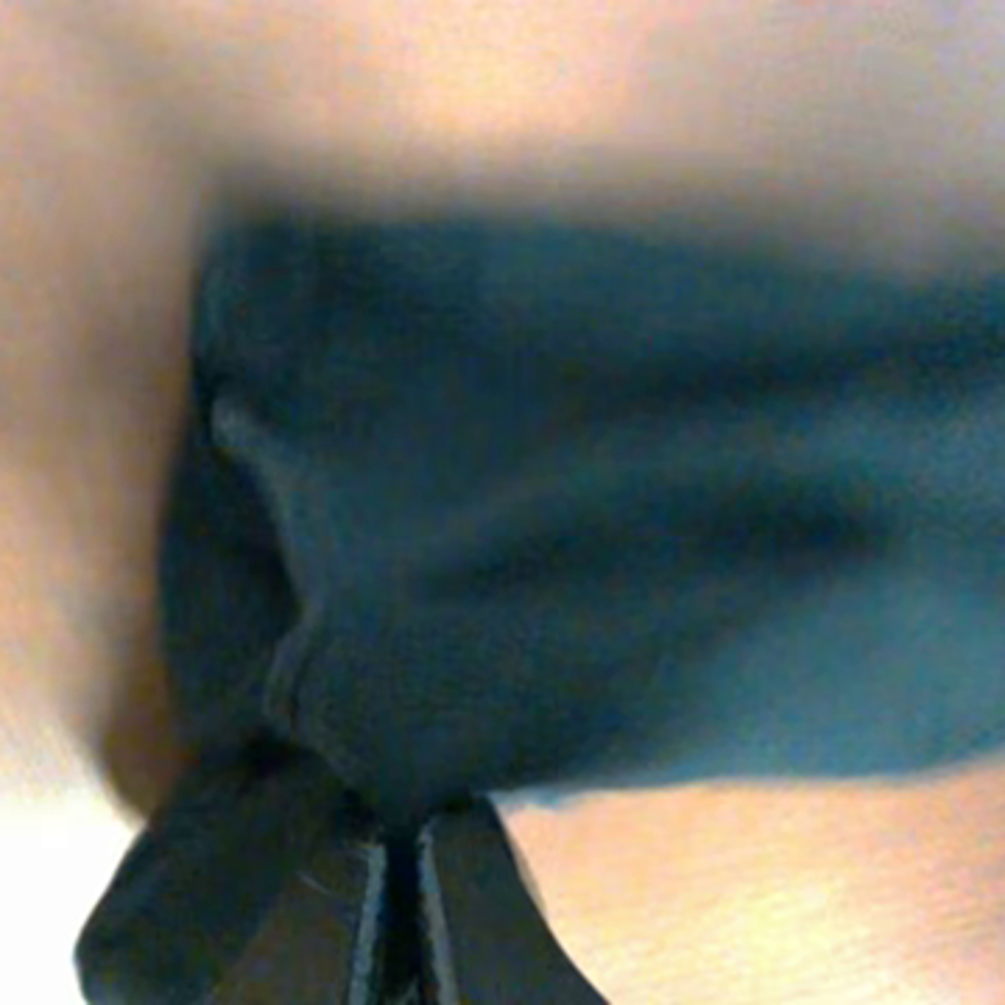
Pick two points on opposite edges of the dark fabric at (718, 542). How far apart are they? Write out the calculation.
Real size ≈ 17.7 cm
Endpoints: (715, 773), (722, 256)
Size in pixels = √((722 - 715)² + (773 - 256)²) = 517 px
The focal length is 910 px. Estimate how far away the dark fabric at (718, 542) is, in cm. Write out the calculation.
Depth = focal length · real size / size in pixels = 910 · 17.7 / 517 = 31.2 cm
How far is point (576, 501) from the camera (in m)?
0.287
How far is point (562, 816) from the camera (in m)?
0.271
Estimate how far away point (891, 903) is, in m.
0.308
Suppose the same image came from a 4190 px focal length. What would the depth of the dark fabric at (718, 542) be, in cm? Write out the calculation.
Depth = focal length · real size / size in pixels = 4190 · 17.7 / 517 = 143.4 cm
